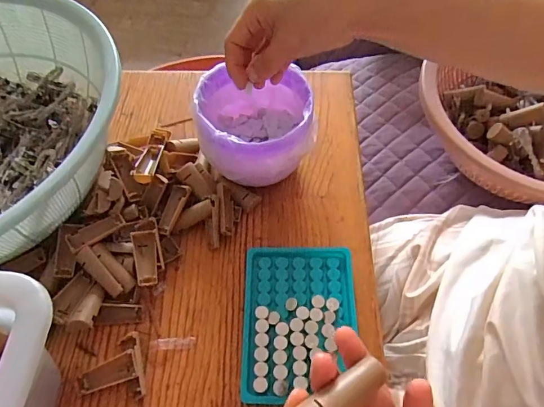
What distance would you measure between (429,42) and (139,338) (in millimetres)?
332

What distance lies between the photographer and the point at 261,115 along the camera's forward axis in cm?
44.7

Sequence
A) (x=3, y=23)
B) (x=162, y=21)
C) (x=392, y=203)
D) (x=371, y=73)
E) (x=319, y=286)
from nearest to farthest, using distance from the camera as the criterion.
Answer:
(x=319, y=286) → (x=3, y=23) → (x=392, y=203) → (x=371, y=73) → (x=162, y=21)

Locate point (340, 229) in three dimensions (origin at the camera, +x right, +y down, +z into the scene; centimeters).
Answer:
(6.6, 2.5, 41.0)

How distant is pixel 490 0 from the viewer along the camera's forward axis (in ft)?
1.012

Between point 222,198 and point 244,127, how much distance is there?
0.297 ft

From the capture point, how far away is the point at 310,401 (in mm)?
211

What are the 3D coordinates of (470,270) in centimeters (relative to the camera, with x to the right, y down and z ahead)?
(17.9, 6.1, 38.2)

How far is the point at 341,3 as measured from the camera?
0.307 meters

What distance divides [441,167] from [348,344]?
0.395 m

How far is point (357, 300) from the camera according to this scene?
0.378m

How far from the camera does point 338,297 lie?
36.8 centimetres

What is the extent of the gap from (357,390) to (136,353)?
0.196m

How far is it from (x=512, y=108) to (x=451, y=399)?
1.173 feet

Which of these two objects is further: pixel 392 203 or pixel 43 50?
pixel 392 203

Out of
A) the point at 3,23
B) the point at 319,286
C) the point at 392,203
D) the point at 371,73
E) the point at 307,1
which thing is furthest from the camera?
the point at 371,73

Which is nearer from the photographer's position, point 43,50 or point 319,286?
point 319,286

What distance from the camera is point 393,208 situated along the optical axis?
1.818 ft

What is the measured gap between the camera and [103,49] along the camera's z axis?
38.7 cm

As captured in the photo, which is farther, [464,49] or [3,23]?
[3,23]

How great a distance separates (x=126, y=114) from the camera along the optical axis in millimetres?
486

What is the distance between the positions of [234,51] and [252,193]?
0.142m

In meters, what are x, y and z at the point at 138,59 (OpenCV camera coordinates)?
(-0.399, -0.429, 1.259)
